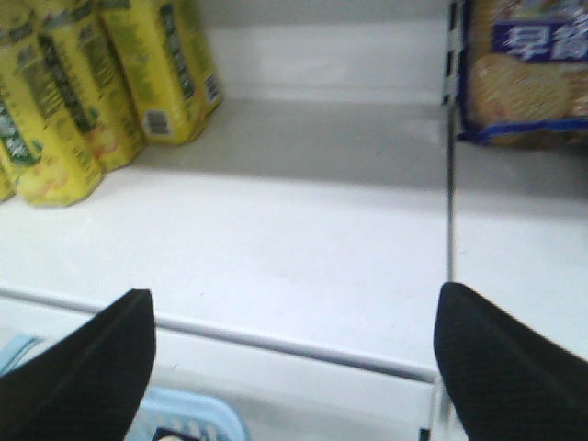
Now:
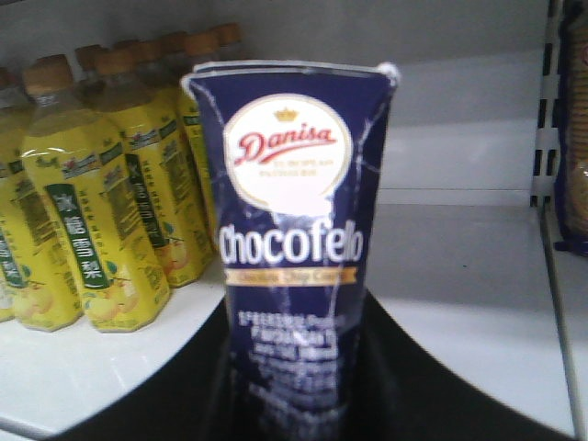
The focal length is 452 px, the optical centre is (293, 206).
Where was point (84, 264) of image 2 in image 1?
[8, 141]
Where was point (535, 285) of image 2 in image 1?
[432, 168]
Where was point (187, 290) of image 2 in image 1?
[120, 173]
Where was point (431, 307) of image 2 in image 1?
[342, 187]
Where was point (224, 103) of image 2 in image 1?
moved
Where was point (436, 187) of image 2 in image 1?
[361, 85]
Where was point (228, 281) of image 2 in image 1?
moved
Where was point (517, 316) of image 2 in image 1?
[413, 193]
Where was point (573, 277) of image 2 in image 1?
[465, 162]
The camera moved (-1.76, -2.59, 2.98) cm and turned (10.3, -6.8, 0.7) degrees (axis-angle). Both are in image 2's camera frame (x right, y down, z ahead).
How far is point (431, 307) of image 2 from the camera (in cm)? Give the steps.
Same point in image 1: (342, 187)
Lens distortion: small
With the camera's turn undone = (342, 187) rotated by (-10.3, 6.8, -0.7) degrees = (398, 268)
Shift in y = 268 - 307 = -39 px
Pixels from centre = 268 - 206 = 62 px
Depth = (focal length * move down - pixels from centre * move ahead) / shift = (452 * (-2.59) - 62 * 2.98) / (-39) = (-1170.68 - 184.76) / (-39) = -1355.44 / (-39) = 34.8 cm
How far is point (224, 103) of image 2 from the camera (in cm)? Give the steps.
Same point in image 1: it moved, so can't triangulate
Depth by eye ≈ 8.1 cm
